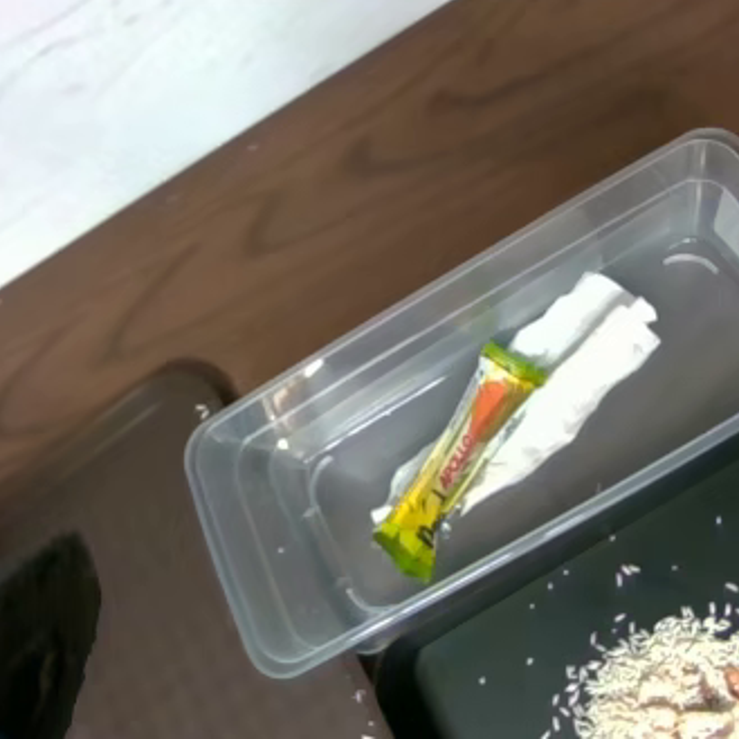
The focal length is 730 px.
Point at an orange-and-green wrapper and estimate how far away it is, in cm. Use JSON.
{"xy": [506, 380], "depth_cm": 42.3}
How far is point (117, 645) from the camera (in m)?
0.463
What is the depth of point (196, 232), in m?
0.544
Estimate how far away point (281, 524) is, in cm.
41.6
